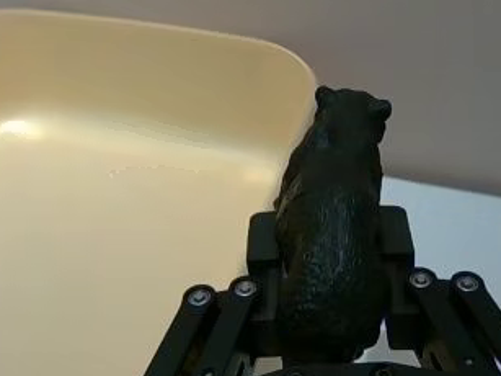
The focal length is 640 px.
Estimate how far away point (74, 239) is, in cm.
35.5
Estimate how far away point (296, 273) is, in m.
0.149
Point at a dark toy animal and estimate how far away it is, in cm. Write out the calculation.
Position in the image: (327, 205)
Edges: (276, 225), (377, 226)
Size in pixels = sqrt((377 - 276)**2 + (226 - 225)**2) = 101 px
Real size ~ 2.5 cm
Depth = focal length * real size / size in pixels = 640 * 2.5 / 101 = 15.8 cm
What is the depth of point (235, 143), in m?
0.405
